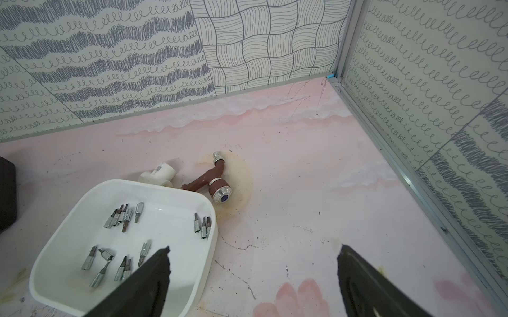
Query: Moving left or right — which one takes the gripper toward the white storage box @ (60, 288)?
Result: left
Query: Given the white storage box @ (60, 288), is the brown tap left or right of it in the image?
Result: right
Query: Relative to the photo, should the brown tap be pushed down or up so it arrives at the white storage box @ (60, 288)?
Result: down
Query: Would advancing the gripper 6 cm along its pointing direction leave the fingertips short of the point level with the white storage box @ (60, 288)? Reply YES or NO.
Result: YES
